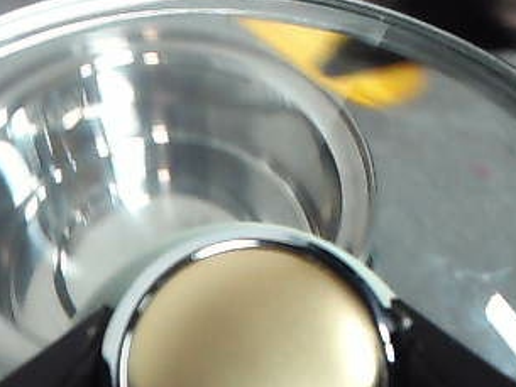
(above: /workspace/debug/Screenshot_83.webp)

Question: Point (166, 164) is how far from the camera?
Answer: 44.0 centimetres

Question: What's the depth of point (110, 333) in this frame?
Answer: 11.5 centimetres

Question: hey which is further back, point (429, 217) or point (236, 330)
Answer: Point (429, 217)

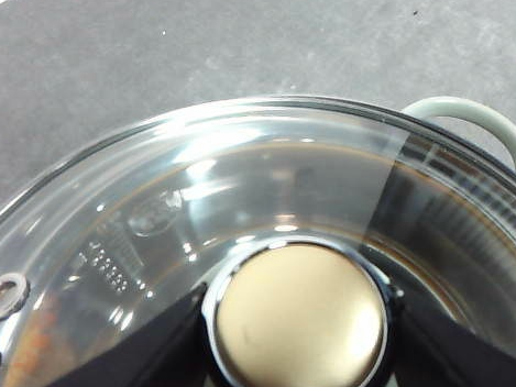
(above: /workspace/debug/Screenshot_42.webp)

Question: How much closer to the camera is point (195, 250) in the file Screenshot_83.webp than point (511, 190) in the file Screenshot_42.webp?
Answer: 8.7 centimetres

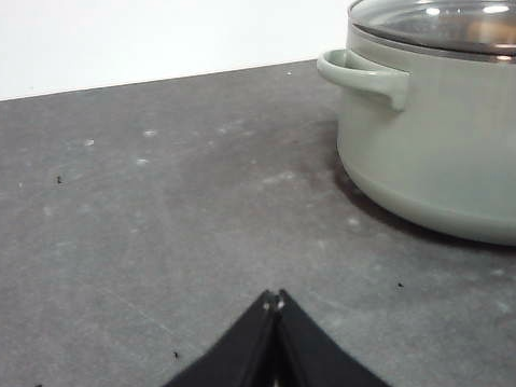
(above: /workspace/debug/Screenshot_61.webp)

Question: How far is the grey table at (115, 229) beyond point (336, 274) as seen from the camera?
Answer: 6.2 centimetres

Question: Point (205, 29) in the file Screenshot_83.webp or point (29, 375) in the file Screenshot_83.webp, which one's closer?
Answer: Point (29, 375) in the file Screenshot_83.webp

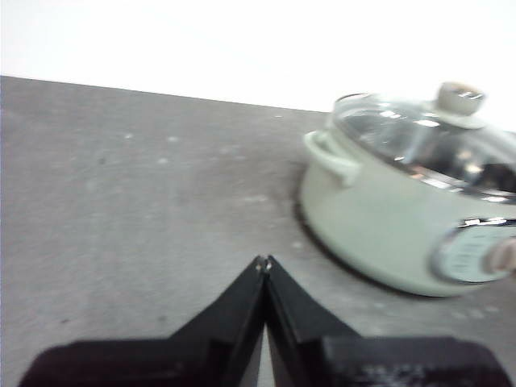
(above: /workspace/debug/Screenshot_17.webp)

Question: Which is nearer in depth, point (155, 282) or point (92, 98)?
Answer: Point (155, 282)

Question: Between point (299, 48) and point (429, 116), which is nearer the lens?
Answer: Point (429, 116)

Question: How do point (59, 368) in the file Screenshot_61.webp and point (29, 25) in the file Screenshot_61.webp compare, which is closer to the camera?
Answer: Point (59, 368) in the file Screenshot_61.webp

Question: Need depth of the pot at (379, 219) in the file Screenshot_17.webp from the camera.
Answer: 34.2 centimetres

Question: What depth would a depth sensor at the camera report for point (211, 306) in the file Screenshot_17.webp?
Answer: 9.3 centimetres

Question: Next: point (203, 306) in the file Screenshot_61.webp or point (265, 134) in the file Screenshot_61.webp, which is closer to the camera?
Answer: Point (203, 306) in the file Screenshot_61.webp

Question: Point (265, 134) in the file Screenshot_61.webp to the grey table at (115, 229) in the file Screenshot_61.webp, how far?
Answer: 21.3 centimetres

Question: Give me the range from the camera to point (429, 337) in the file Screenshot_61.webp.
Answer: 27.2 centimetres

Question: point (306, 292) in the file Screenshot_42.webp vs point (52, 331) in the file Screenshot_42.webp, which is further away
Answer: Point (52, 331) in the file Screenshot_42.webp

